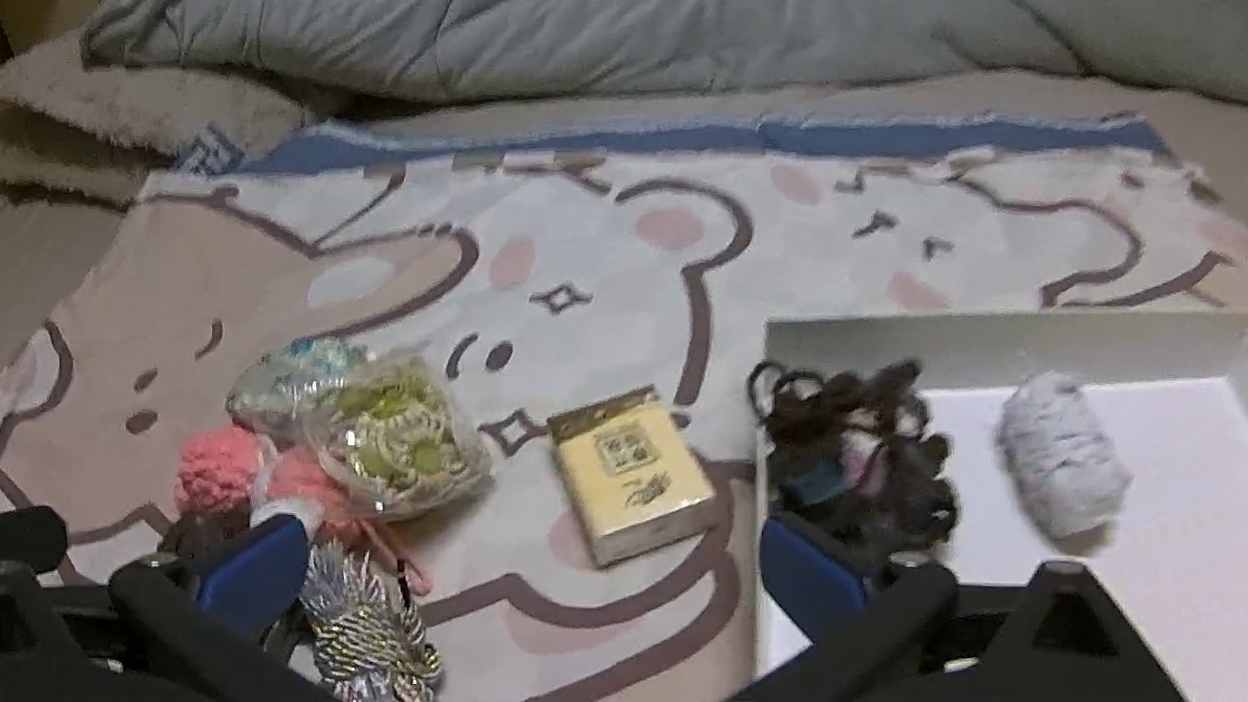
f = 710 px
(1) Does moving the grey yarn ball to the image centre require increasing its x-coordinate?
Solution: No
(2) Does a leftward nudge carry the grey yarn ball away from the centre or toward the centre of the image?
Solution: Toward the centre
